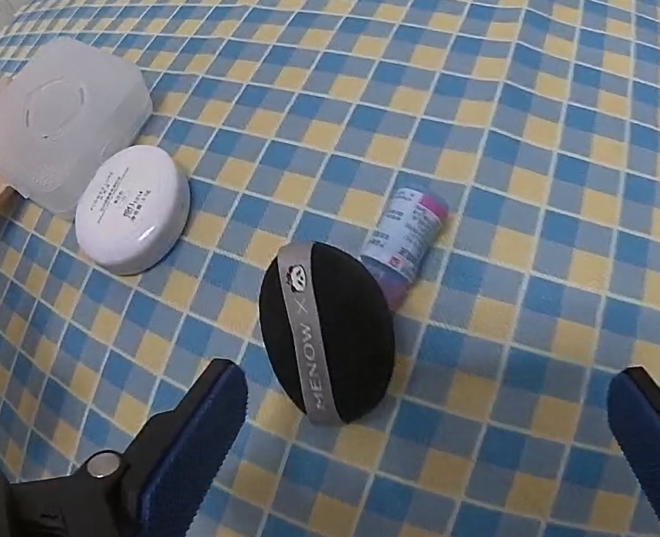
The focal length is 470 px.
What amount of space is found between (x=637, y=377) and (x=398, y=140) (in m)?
0.13

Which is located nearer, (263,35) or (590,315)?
(590,315)

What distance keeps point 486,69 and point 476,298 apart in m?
0.11

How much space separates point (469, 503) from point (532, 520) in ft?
0.07

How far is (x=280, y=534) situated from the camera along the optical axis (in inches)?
5.66

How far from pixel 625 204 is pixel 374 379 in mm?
117

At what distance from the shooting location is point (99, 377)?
0.591 feet

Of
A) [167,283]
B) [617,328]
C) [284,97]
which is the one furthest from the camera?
[284,97]

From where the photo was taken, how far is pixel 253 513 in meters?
0.15

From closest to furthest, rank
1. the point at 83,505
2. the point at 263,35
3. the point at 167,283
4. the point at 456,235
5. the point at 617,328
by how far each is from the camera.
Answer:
the point at 83,505, the point at 617,328, the point at 456,235, the point at 167,283, the point at 263,35

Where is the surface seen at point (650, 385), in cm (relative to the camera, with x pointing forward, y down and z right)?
(8.3, 2.7, 6.8)

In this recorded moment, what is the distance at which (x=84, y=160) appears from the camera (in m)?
0.19

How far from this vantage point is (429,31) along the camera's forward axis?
8.07 inches

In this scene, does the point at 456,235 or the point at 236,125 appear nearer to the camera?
the point at 456,235

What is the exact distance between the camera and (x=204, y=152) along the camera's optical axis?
0.679 ft

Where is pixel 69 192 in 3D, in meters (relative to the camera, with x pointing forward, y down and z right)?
(0.192, -0.031, -0.121)

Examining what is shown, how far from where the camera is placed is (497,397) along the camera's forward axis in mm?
144

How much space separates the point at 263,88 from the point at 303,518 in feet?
0.60

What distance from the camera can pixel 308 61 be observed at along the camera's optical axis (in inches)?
8.40

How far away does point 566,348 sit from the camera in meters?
0.14

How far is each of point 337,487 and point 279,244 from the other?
91 millimetres

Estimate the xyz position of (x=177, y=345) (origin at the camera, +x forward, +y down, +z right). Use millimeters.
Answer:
(177, 30, -60)

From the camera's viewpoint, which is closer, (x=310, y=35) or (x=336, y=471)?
(x=336, y=471)
